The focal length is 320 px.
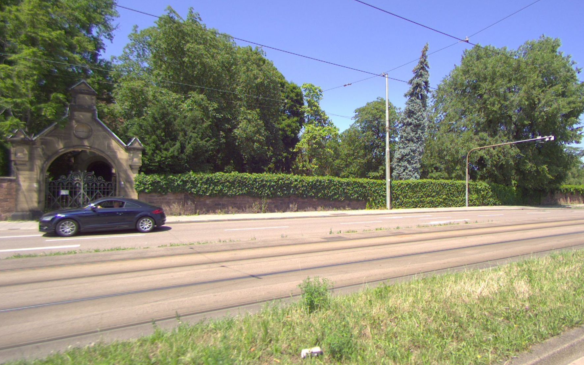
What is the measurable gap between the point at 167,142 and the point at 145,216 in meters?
7.07

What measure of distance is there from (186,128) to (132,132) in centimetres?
282

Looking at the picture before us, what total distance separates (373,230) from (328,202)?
1118 centimetres

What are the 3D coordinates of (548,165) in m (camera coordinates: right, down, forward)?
(25.82, -1.60, 31.66)

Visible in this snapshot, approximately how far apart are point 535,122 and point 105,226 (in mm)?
36624

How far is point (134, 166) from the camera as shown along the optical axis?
17.6 metres

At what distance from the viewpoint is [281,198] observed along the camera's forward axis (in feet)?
72.2

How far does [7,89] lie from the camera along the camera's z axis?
55.4 ft

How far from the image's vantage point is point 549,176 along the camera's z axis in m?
37.2

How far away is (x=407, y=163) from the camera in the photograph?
29951mm

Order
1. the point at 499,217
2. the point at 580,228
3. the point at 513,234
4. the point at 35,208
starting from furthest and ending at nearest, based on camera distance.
the point at 499,217, the point at 35,208, the point at 580,228, the point at 513,234

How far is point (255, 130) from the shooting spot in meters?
22.5

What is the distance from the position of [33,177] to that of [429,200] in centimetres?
2800

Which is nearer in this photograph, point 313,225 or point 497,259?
point 497,259

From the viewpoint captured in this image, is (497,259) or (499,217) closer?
(497,259)

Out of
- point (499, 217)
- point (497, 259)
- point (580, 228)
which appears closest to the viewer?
point (497, 259)

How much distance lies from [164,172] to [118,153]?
242 centimetres

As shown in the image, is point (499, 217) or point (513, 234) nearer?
point (513, 234)

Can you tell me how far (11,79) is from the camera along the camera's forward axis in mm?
14698

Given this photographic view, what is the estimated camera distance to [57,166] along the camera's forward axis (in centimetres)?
3241

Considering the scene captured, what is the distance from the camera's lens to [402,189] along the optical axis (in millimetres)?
27299

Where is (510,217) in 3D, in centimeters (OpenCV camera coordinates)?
(1295, 198, 1873)

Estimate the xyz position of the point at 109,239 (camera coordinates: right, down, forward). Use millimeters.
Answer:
(-5808, 1753, 10525)
